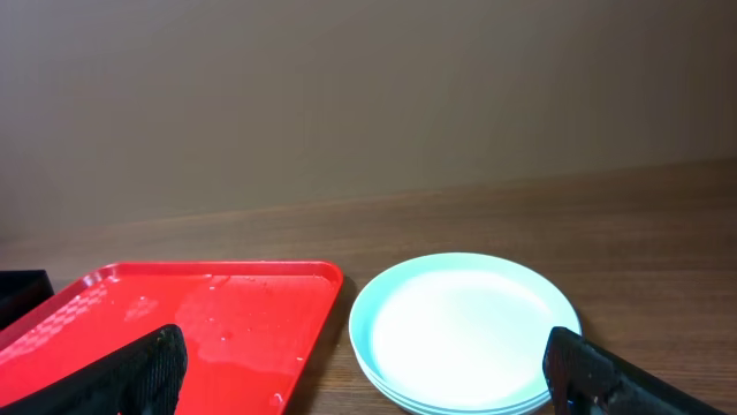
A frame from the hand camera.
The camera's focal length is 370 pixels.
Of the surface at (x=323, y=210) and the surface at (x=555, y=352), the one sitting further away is the surface at (x=323, y=210).
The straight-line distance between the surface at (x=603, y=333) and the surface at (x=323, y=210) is 0.43 m.
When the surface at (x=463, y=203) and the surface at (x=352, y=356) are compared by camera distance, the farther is the surface at (x=463, y=203).
